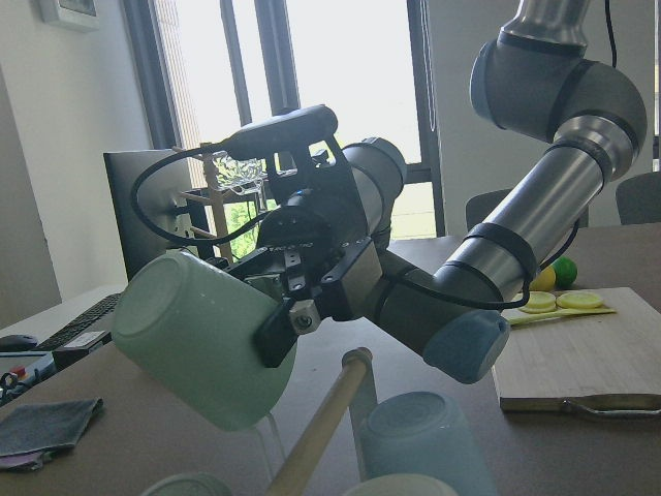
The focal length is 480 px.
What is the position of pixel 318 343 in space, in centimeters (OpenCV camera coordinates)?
(-1.9, 14.6, 75.5)

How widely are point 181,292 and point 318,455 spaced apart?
98mm

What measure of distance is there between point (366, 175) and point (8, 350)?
1172 mm

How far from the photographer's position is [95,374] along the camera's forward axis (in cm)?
76.1

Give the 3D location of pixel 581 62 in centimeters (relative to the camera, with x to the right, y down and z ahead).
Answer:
(27.1, -20.3, 51.7)

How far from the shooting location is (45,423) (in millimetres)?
609

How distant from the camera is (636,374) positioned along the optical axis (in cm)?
52.1

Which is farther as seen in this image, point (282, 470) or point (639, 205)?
point (639, 205)

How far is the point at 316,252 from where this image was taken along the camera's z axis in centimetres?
30.5

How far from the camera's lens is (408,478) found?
0.212 metres

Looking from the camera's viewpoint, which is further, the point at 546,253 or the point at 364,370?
the point at 546,253

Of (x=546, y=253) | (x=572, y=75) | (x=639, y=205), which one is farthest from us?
(x=639, y=205)

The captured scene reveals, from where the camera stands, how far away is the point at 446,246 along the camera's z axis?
1.246 m

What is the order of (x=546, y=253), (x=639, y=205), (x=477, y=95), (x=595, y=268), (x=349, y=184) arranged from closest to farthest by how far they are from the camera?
1. (x=349, y=184)
2. (x=546, y=253)
3. (x=477, y=95)
4. (x=595, y=268)
5. (x=639, y=205)

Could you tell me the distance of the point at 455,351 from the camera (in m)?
0.377

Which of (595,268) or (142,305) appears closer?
(142,305)

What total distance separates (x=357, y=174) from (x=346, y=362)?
163mm

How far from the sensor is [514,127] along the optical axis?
57.9 centimetres

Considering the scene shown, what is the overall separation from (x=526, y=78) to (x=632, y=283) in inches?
18.86

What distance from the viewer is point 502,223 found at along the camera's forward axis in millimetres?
430

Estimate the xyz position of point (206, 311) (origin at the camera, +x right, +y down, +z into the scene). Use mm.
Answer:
(-60, 29, 230)

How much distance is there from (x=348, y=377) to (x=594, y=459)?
0.962 feet

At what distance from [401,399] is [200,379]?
0.120m
